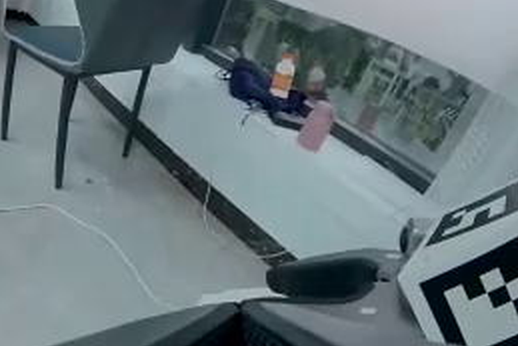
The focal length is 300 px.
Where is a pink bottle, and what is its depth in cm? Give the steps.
Location: (319, 123)
Edges: (304, 147), (330, 105)
Apparent size = √((330 − 304)² + (147 − 105)²) = 49 px
Physical size ≈ 14.4 cm
Distance from the camera = focal length × physical size / apparent size = 300 × 14.4 / 49 = 88.2 cm
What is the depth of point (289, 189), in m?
0.861
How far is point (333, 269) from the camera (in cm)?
21.8
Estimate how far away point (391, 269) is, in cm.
18.3
